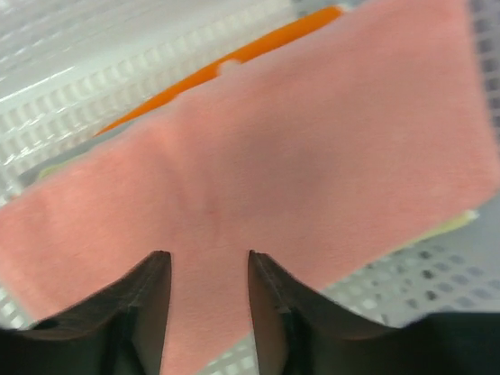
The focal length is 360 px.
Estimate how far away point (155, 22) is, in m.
0.226
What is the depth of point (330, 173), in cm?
18.4
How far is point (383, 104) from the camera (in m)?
0.178
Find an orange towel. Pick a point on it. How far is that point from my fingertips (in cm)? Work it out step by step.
Where the fingertips would meet: pixel (202, 254), depth ≈ 14.9 cm
Orange towel: pixel (332, 147), depth ≈ 18.1 cm
Forward = object depth − fingertip depth = 18.1 − 14.9 = 3.2 cm
Right of the fingertips ≈ 6.6 cm
Down from the fingertips ≈ -5.1 cm
Straight-line distance = √(forward² + right² + down²) = √(3.2² + 6.6² + (-5.1)²) = 8.9 cm
